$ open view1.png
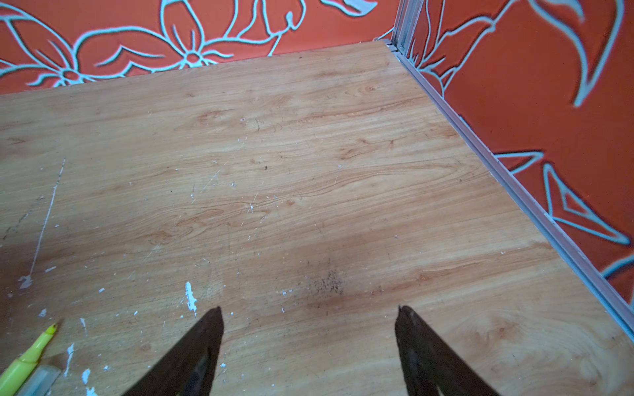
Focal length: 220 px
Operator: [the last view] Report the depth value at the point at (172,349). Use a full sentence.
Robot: The photo places the point at (172,349) at a depth of 7.0 centimeters.
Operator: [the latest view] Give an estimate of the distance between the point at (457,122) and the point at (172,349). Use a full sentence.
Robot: The actual distance between the point at (457,122) and the point at (172,349) is close to 49.6 centimeters.
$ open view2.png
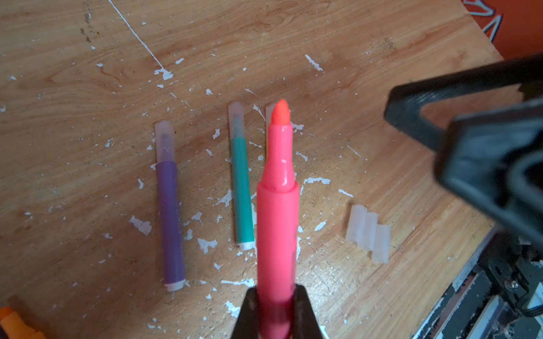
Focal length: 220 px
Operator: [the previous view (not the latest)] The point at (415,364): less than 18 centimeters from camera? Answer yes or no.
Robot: yes
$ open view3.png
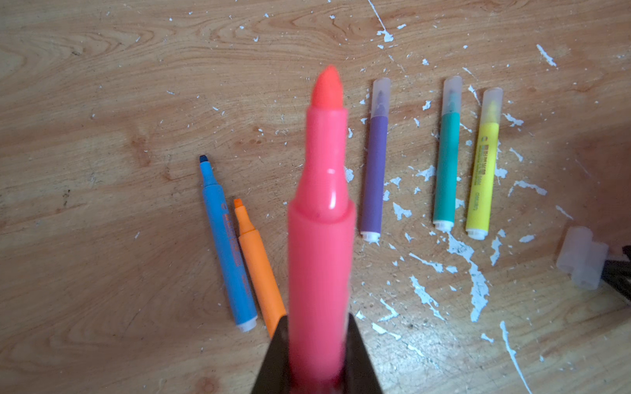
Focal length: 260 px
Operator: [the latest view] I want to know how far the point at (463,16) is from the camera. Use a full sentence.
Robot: Judging by eye, the point at (463,16) is 27.0 centimeters from the camera.
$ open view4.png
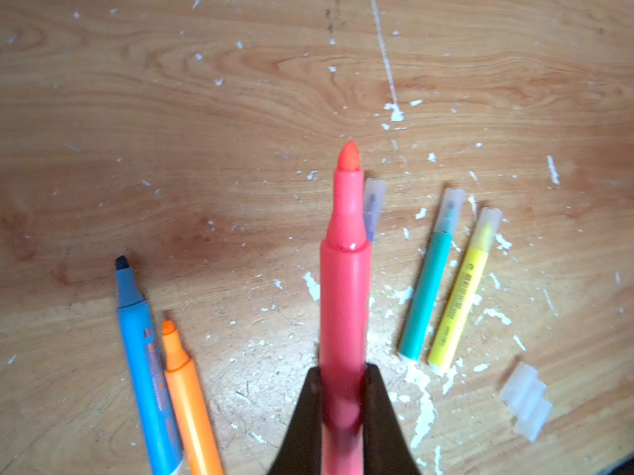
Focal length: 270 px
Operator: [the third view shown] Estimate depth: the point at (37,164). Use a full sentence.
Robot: The point at (37,164) appears at a camera distance of 19.3 centimeters.
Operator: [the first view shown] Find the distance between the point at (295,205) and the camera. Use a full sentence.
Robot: The point at (295,205) is at a depth of 26.8 centimeters.
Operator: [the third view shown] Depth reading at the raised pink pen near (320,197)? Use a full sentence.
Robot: The photo places the raised pink pen near (320,197) at a depth of 5.3 centimeters.
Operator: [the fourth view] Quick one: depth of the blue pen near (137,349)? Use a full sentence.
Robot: Seen from the camera, the blue pen near (137,349) lies at a depth of 15.9 centimeters.
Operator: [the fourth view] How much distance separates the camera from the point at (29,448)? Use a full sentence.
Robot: Seen from the camera, the point at (29,448) lies at a depth of 16.2 centimeters.
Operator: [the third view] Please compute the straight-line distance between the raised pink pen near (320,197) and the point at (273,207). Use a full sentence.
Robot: distance from the raised pink pen near (320,197) to the point at (273,207) is roughly 16.1 centimeters
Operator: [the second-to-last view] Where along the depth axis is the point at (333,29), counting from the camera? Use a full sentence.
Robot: From the lens, the point at (333,29) is about 24.7 centimeters away.
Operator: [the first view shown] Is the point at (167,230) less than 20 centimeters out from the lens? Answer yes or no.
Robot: no
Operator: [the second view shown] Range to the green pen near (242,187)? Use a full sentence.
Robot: The photo places the green pen near (242,187) at a depth of 20.6 centimeters.
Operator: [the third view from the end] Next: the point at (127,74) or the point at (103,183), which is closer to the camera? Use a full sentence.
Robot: Comparing the point at (127,74) with the point at (103,183), the nearer to the camera is the point at (103,183).
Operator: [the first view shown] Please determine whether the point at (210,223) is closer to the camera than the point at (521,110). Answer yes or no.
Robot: yes
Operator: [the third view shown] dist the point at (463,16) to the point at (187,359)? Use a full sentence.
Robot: A string stretched from the point at (463,16) to the point at (187,359) would measure 38.3 centimeters.
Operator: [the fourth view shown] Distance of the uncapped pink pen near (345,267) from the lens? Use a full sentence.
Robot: The uncapped pink pen near (345,267) sits 7.2 centimeters from the camera.
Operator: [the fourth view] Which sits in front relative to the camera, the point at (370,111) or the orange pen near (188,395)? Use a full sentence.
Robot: Between the point at (370,111) and the orange pen near (188,395), the lens is nearest to the orange pen near (188,395).
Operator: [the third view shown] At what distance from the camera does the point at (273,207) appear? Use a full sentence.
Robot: The range from the camera to the point at (273,207) is 21.0 centimeters.
